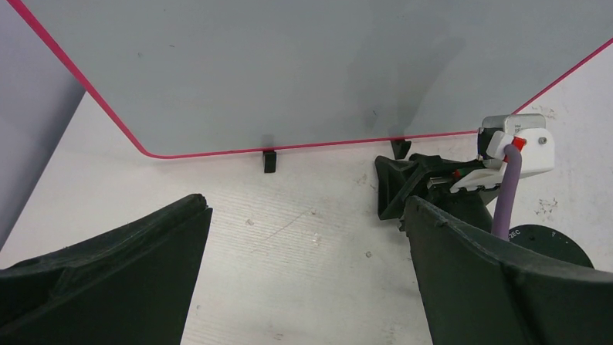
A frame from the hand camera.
For alignment with the whiteboard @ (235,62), is a rightward move of the end effector required? Write 1 for yes and 0 for no. -> 0
remaining end effector advance to the whiteboard (millimetres)? -> 124 millimeters
